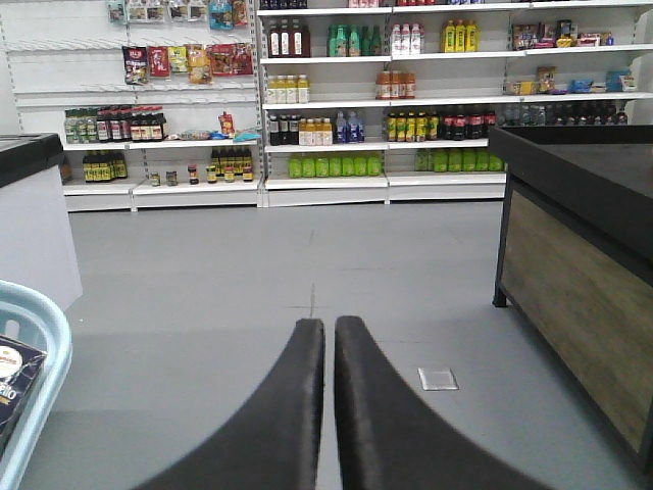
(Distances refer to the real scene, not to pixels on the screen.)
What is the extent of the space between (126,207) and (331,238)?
5.278ft

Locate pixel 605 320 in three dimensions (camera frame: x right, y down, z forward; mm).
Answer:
(728, 236, 1314)

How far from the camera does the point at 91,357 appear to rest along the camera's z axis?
6.163ft

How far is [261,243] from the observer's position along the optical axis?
298.0 centimetres

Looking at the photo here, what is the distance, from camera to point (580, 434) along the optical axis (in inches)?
56.58

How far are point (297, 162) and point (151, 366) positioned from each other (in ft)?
7.292

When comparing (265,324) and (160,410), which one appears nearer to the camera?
(160,410)

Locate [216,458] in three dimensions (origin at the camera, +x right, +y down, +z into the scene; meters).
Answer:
(-0.014, 0.029, 0.065)

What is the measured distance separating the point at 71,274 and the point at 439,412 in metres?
1.204

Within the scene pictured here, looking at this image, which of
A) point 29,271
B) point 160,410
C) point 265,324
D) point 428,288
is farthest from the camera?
point 428,288

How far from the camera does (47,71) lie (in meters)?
3.746

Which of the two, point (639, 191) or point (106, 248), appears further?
point (106, 248)

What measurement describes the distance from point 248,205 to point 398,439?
3675 millimetres

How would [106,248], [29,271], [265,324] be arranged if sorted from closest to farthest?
[29,271] → [265,324] → [106,248]

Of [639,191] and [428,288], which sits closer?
[639,191]

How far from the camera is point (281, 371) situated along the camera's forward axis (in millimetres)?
90

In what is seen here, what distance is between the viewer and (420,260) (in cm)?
267.9

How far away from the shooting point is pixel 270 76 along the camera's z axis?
3718mm

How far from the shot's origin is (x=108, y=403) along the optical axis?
1619 mm

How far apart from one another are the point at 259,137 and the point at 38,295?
11.025 ft

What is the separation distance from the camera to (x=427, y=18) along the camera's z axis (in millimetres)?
3606

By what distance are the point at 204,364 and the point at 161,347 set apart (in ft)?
0.740

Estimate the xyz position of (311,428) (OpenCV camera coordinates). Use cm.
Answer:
(-0.2, 2.9, 7.3)
